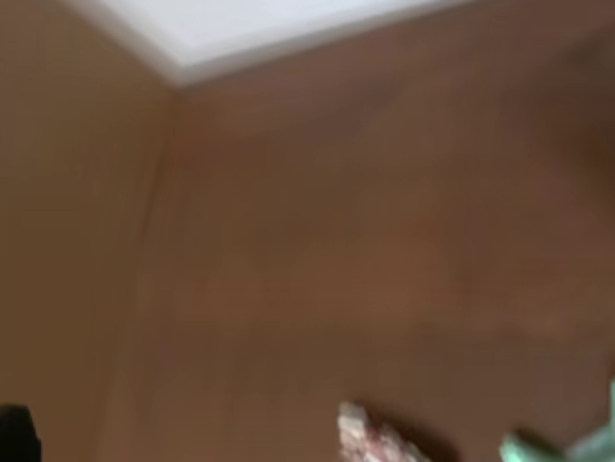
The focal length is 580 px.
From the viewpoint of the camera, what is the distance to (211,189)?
710 mm

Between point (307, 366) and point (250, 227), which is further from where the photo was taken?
point (250, 227)

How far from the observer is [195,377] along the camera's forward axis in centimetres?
62.6

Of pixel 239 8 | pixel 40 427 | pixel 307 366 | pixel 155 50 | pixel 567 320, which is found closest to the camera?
pixel 567 320

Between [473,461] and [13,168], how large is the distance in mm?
522

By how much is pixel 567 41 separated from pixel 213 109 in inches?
16.92

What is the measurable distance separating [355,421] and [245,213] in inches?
10.93

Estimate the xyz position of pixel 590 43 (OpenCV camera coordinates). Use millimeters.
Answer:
(252, -167, 512)

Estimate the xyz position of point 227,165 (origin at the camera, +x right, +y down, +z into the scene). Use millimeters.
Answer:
(-98, -80, 709)

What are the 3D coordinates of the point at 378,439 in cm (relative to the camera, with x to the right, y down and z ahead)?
(5.8, 17.1, 47.4)

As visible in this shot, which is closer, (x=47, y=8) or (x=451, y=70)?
(x=451, y=70)

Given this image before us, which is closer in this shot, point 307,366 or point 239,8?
point 307,366

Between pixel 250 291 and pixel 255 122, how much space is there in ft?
0.70

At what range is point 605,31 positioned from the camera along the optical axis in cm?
50.9

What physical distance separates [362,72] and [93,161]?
33.1 centimetres

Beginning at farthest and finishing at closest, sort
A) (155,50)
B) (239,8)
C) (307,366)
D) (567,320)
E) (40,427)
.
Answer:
1. (155,50)
2. (239,8)
3. (40,427)
4. (307,366)
5. (567,320)

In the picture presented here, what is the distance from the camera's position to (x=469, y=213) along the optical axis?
1.711 feet

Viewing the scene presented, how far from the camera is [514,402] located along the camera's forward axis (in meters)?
0.45

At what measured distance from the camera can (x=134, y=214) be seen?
2.410ft

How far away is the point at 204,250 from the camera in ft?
2.24

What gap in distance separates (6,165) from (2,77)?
9.0cm

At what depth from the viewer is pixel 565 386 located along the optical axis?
434mm

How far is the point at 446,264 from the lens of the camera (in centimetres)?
51.7
